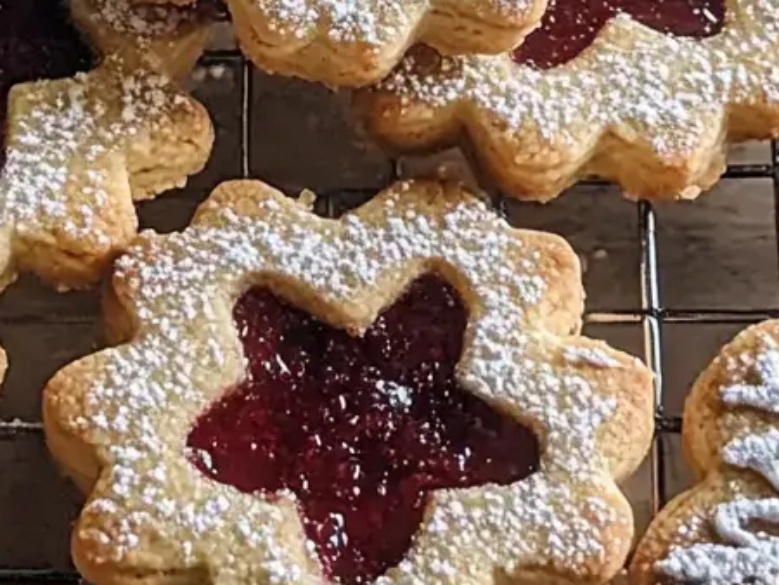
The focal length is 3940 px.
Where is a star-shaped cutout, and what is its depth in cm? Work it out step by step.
Position in the image: (359, 423)
Edges: (203, 412), (535, 442)
Span in the image = sqrt((535 - 203)^2 + (442 - 412)^2) = 333 px
Physical span ≈ 3.6 cm
Distance from the camera = focal length * physical span / span in the image = 3940 * 3.6 / 333 = 42.6 cm
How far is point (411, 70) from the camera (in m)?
0.44
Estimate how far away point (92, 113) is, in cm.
43.5
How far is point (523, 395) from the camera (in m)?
0.42
